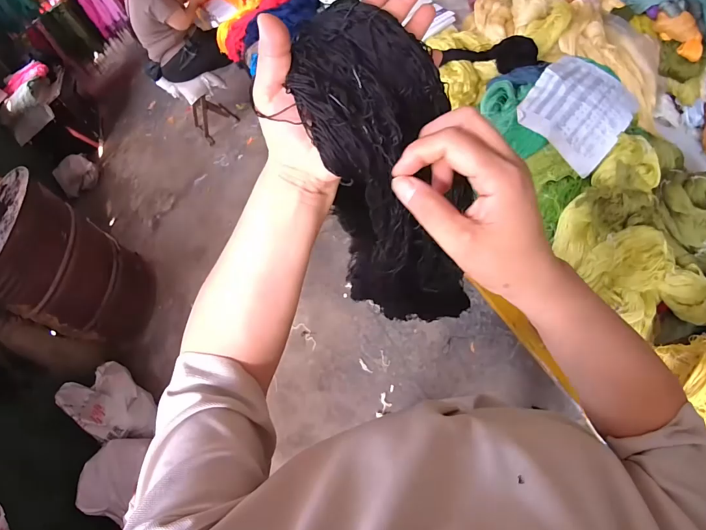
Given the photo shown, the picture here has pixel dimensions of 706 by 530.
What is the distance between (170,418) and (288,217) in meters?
0.183

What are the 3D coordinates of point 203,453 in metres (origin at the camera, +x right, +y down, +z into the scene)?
(-0.104, 0.130, 0.242)

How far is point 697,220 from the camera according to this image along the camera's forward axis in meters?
0.601

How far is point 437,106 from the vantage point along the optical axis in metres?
0.279

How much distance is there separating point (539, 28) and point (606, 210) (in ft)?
1.811

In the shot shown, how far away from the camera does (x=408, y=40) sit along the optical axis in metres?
0.252

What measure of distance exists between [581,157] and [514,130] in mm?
145

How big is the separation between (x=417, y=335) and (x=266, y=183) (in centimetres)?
127.6

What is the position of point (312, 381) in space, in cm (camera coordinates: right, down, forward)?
(-15.8, 44.9, 150.8)

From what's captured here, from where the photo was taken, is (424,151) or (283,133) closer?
(424,151)

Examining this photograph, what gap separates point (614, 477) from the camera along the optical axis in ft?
0.649

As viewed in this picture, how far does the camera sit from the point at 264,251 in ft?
1.000

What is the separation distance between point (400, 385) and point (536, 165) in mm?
979

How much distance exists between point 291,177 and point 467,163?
0.438 feet

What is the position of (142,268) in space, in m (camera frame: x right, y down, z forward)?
(-1.112, 0.013, 1.904)

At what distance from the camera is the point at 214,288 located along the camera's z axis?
1.047 ft

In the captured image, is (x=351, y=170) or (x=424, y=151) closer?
(x=424, y=151)

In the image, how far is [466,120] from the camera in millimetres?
235

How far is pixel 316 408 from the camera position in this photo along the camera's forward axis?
1.405 metres

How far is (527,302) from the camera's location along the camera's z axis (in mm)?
248
